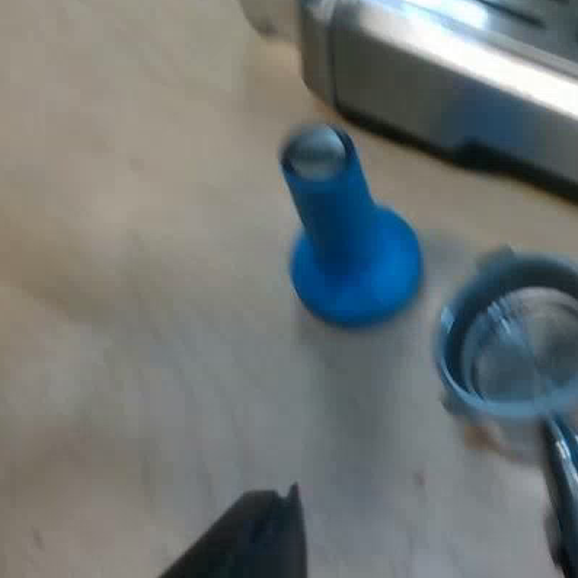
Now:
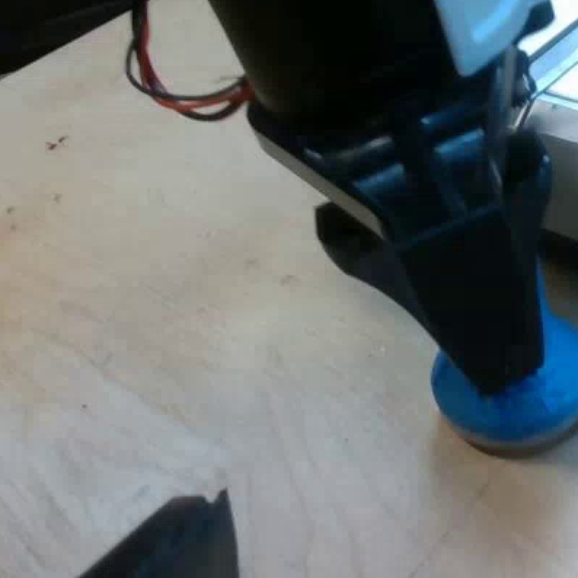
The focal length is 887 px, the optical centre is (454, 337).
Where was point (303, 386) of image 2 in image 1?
[168, 271]
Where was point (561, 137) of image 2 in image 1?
[369, 35]
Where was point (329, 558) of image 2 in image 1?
[211, 421]
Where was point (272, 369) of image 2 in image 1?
[138, 255]
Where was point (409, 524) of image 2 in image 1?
[272, 388]
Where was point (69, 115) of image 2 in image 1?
out of view
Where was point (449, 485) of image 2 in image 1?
[301, 352]
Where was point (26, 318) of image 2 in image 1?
out of view
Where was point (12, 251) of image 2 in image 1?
out of view
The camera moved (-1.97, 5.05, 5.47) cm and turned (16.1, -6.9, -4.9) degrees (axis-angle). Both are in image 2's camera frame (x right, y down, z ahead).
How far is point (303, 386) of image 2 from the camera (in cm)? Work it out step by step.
In image 1: (168, 271)
Lens distortion: small
With the camera's turn undone = (168, 271) rotated by (-16.1, 6.9, 4.9) degrees = (275, 502)
Parallax in y = 502 − 386 = 116 px
Pixels from centre = 502 − 337 = 165 px
Depth = (focal length × move down − pixels from centre × move ahead) / parallax = (887 × 5.05 − 165 × 5.47) / 116 = (4479.35 − 902.55) / 116 = 3576.8 / 116 = 30.8 cm
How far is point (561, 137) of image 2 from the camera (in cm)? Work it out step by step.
In image 1: (369, 35)
Lens distortion: small
With the camera's turn undone = (369, 35) rotated by (-16.1, 6.9, 4.9) degrees = (493, 294)
Parallax in y = 294 − 137 = 157 px
Pixels from centre = 294 − 337 = -43 px
Depth = (focal length × move down − pixels from centre × move ahead) / parallax = (887 × 5.05 − (-43) × 5.47) / 157 = (4479.35 − (-235.21)) / 157 = 4714.56 / 157 = 30.0 cm
